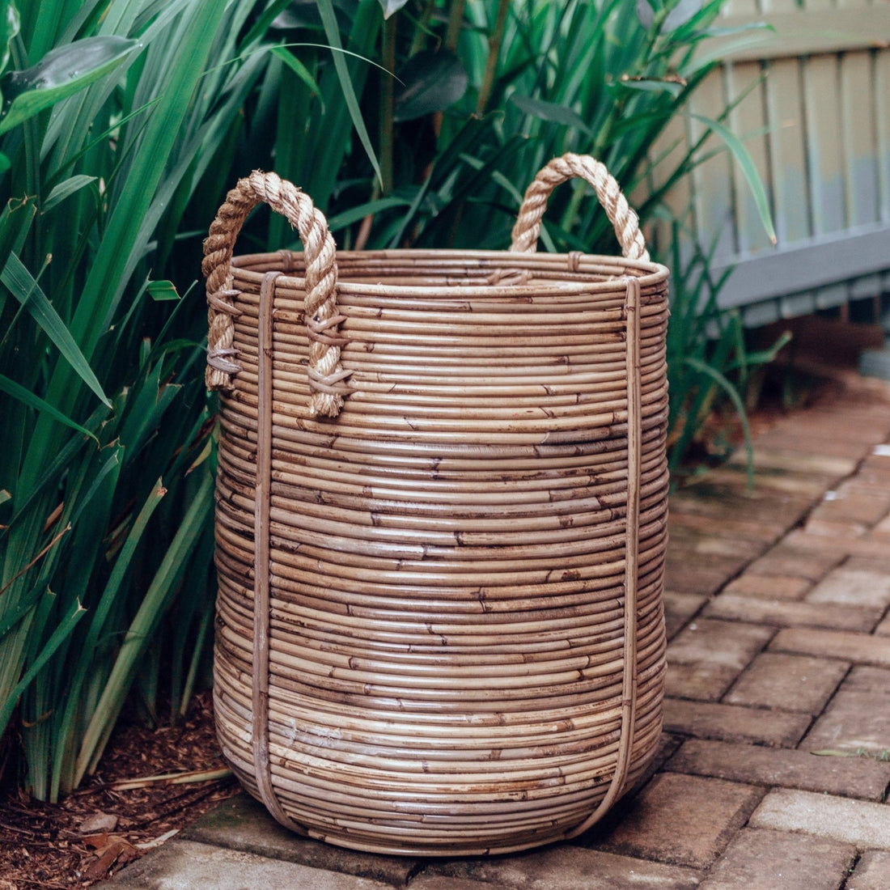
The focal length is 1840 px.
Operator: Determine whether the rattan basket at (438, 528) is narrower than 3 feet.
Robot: Yes.
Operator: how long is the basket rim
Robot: 1.3 feet.
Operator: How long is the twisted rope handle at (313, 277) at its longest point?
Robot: 0.6 feet.
